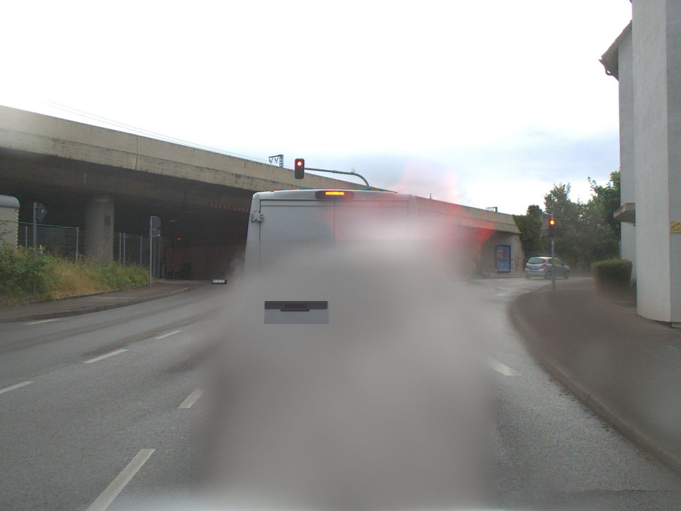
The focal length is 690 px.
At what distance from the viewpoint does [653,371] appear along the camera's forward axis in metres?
8.39

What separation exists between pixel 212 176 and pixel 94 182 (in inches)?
255

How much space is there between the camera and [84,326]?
50.8ft

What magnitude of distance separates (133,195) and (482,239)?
140 ft

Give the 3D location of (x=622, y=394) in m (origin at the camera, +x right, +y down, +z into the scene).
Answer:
(2.89, 1.35, 7.00)

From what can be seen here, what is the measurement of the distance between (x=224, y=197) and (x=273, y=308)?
37.1 meters

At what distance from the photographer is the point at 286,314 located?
7.68 meters

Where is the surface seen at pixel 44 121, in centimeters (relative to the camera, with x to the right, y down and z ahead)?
(-1371, -593, 3198)

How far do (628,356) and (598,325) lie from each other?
4180mm

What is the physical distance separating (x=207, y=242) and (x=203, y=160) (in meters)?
36.1

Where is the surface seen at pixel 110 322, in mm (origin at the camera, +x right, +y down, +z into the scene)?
(-5509, 1515, 16528)

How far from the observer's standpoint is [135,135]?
3581 centimetres

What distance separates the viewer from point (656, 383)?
7.61m

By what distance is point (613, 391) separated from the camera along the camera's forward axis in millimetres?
7340

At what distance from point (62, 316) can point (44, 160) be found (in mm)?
17838

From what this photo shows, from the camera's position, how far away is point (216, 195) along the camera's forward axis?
43433mm

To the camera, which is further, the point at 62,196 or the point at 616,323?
the point at 62,196

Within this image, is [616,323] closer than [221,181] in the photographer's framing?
Yes

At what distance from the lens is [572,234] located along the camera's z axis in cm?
7796

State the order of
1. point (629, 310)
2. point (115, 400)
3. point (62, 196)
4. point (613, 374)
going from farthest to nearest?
point (62, 196), point (629, 310), point (613, 374), point (115, 400)

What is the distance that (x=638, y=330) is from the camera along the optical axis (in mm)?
12481

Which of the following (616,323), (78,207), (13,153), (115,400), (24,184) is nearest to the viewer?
(115,400)

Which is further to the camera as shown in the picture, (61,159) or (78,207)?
(78,207)
